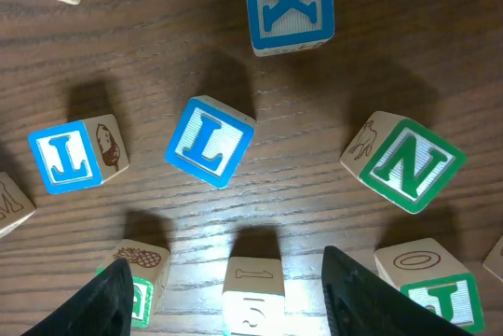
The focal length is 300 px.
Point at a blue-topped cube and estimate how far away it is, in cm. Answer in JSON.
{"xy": [213, 135], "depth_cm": 12.5}
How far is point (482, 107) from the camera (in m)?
0.135
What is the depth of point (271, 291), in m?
0.143
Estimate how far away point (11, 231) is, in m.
0.190
